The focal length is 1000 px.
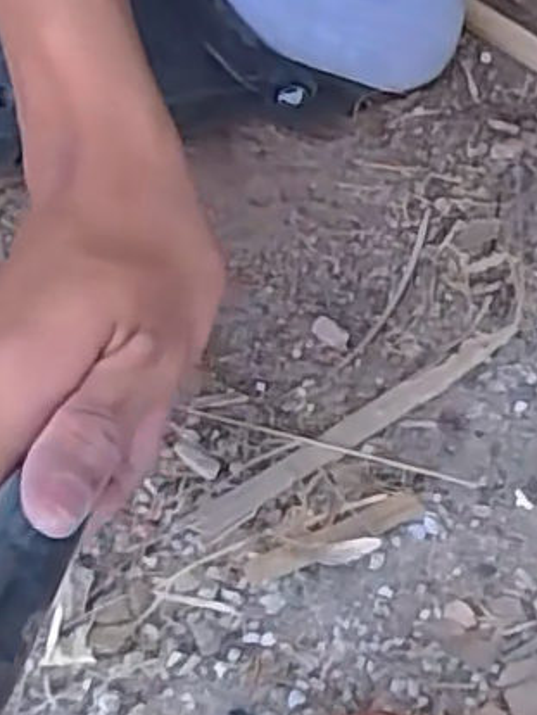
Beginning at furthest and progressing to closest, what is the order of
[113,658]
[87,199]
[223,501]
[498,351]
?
[498,351] → [223,501] → [113,658] → [87,199]

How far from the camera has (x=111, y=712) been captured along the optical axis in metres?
0.343

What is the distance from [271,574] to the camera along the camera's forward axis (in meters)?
0.376

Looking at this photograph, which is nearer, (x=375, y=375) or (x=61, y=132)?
(x=61, y=132)

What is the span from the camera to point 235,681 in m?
0.347

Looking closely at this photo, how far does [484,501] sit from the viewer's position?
1.282 ft

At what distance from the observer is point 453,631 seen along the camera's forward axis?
0.357 m

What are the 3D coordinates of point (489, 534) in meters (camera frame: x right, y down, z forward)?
(0.087, 0.069, 0.383)

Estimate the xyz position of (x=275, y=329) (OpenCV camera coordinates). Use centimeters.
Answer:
(0.3, -1.2, 44.6)

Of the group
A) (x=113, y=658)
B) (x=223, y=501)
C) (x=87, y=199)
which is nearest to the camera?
(x=87, y=199)

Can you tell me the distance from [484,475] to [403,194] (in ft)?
0.493

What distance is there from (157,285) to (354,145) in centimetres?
22.7

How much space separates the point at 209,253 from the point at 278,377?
0.116 meters

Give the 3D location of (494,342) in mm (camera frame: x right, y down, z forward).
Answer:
(99, -6, 432)

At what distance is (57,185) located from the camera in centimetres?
34.1

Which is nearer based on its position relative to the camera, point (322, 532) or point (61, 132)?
point (61, 132)

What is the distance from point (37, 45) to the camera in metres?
0.348

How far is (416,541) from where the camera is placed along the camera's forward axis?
15.14 inches

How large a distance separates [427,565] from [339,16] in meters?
0.240

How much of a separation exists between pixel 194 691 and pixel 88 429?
0.121 metres

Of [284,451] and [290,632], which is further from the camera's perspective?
[284,451]

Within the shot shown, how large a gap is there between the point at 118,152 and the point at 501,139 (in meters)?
0.240

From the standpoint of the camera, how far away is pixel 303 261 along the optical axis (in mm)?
469
